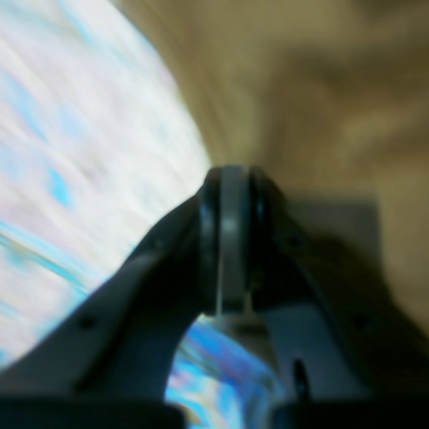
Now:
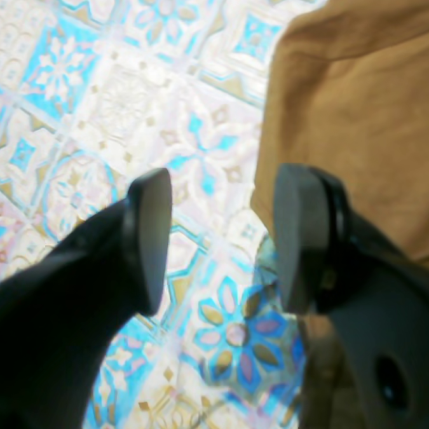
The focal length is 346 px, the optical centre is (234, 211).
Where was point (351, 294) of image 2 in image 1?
on the gripper
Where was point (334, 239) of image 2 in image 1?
on the gripper
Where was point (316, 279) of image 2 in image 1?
on the gripper
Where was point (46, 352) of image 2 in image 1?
on the gripper
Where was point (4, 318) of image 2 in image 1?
on the gripper
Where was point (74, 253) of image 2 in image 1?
on the gripper
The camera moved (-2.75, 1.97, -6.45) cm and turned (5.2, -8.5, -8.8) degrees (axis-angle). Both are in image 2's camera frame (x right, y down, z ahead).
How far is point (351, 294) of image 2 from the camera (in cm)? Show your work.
Same point in image 1: it moves with the camera, so can't triangulate
Estimated depth ≈ 8.3 cm
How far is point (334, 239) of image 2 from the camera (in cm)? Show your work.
Same point in image 1: it moves with the camera, so can't triangulate
Estimated depth ≈ 8.1 cm
